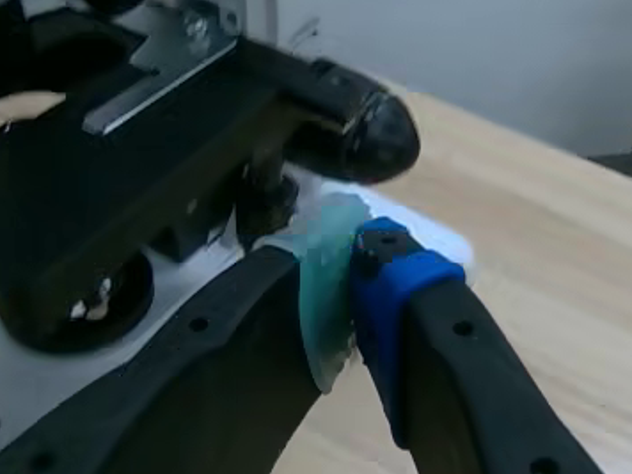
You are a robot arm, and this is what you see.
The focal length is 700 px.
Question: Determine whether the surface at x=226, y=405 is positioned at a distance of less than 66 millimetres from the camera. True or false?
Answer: False.

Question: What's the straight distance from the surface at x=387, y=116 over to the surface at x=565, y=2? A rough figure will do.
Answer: I'd say 115 centimetres.

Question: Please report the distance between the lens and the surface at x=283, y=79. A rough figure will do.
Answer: 26 centimetres or so.

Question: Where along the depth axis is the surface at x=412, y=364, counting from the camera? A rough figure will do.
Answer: About 10 centimetres from the camera.

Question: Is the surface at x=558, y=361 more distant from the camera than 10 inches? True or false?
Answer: True.

